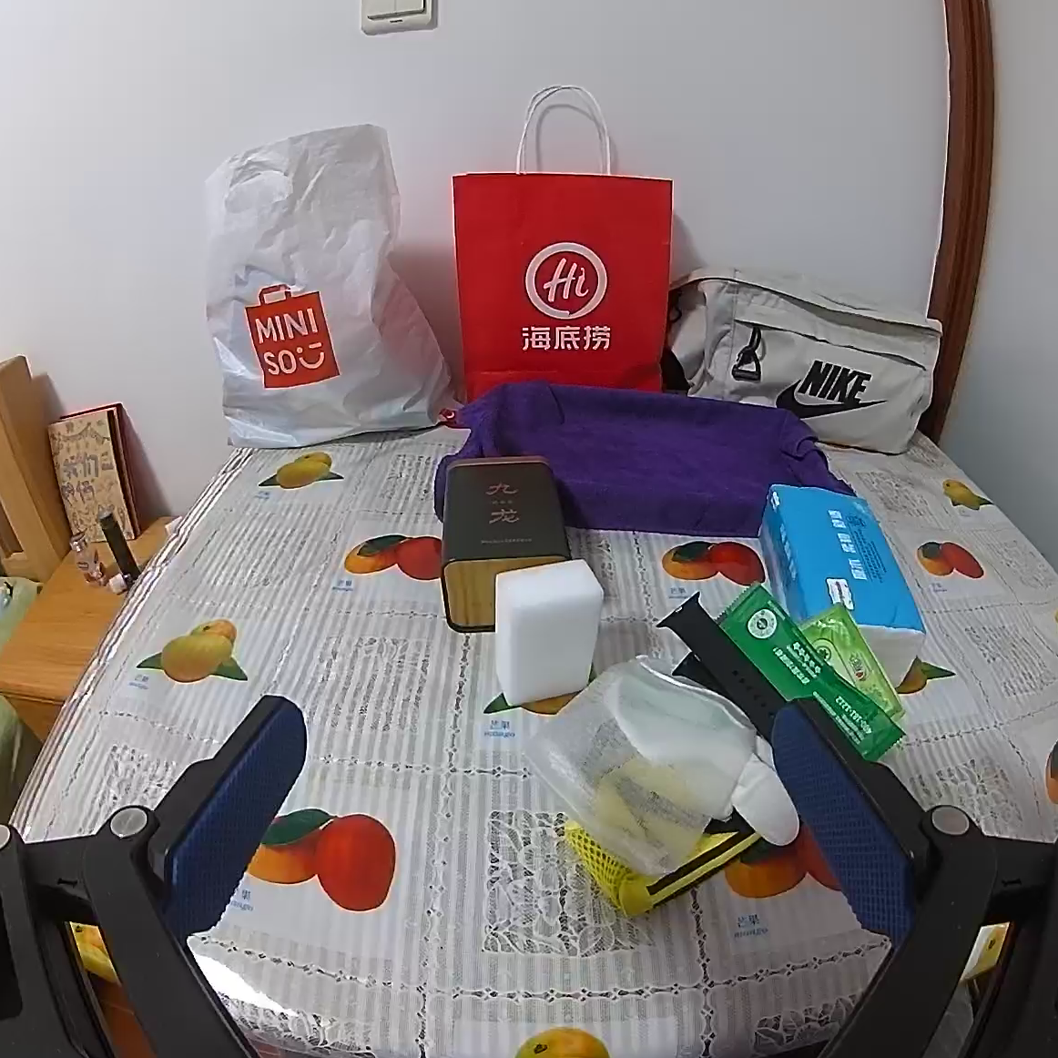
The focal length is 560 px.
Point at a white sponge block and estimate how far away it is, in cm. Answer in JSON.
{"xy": [548, 634], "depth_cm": 28.9}
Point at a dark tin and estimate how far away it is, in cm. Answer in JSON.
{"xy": [501, 529], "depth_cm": 35.2}
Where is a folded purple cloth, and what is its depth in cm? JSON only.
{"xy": [642, 456], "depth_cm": 55.1}
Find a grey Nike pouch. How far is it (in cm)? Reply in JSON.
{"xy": [815, 365], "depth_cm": 55.3}
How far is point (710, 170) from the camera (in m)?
0.57
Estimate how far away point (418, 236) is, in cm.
60.4
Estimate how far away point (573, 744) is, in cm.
24.8
